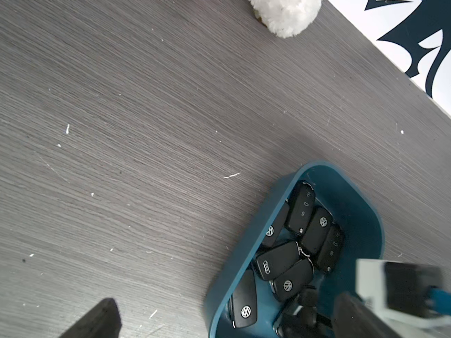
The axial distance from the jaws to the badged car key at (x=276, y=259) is 16 cm.
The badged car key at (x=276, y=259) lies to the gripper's right.
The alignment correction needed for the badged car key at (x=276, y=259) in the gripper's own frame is 7 cm to the right and 12 cm down.
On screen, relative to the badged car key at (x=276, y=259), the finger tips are lower.
